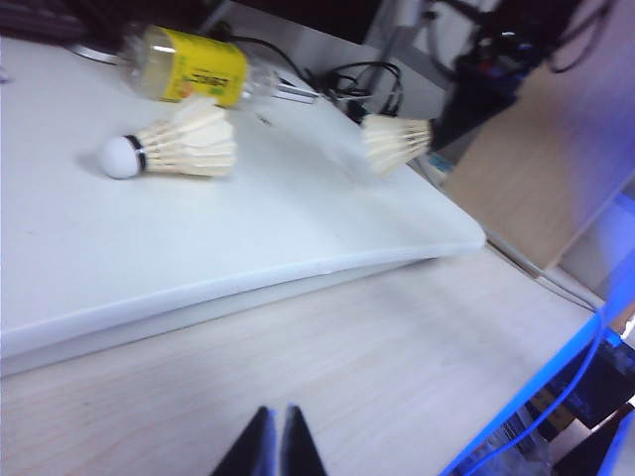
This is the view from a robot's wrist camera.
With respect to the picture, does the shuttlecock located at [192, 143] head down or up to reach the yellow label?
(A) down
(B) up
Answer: B
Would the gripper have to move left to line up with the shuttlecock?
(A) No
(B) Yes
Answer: B
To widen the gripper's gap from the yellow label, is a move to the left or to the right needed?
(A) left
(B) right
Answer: B
